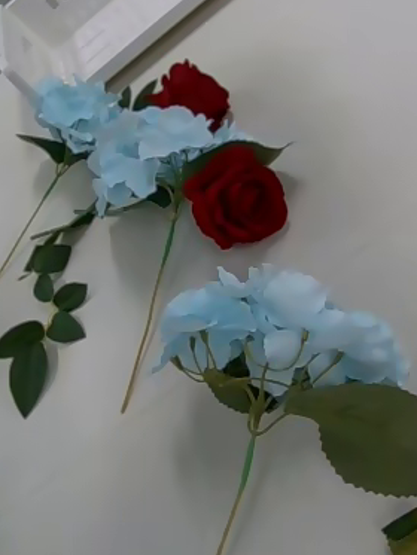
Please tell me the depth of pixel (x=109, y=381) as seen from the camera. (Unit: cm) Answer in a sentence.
The estimated depth of pixel (x=109, y=381) from the camera is 54.3 cm.
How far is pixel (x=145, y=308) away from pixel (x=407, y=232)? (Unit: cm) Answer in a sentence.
A string stretched from pixel (x=145, y=308) to pixel (x=407, y=232) would measure 25.2 cm.
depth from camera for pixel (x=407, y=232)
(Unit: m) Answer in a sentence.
The z-distance from the camera to pixel (x=407, y=232) is 0.441 m.
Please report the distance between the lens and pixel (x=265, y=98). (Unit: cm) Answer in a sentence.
Pixel (x=265, y=98) sits 62.0 cm from the camera.
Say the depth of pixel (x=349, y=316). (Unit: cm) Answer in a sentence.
The camera is separated from pixel (x=349, y=316) by 35.8 cm.
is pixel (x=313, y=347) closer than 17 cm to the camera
No.
